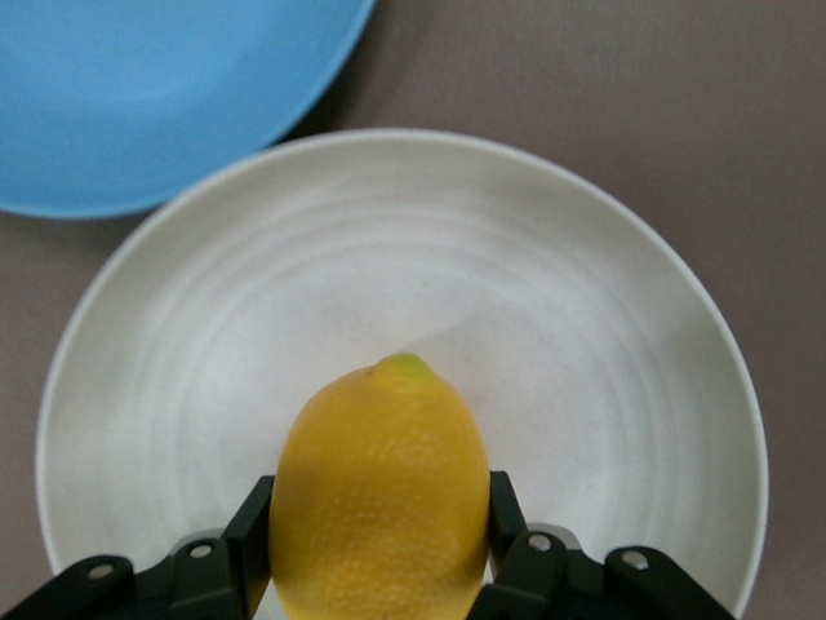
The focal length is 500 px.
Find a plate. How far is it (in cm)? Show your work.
Position in the image: (607, 323)
Edge pixels: (62, 339), (753, 385)
Size in the image = sqrt((753 - 62)^2 + (385 - 339)^2) = 693 px
Real size ≈ 19.5 cm
Distance = focal length * real size / size in the image = 500 * 19.5 / 693 = 14.1 cm
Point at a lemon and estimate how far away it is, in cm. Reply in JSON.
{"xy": [382, 490], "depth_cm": 11.7}
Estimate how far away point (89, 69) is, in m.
0.163
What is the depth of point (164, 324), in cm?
15.5
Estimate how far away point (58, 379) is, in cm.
14.3
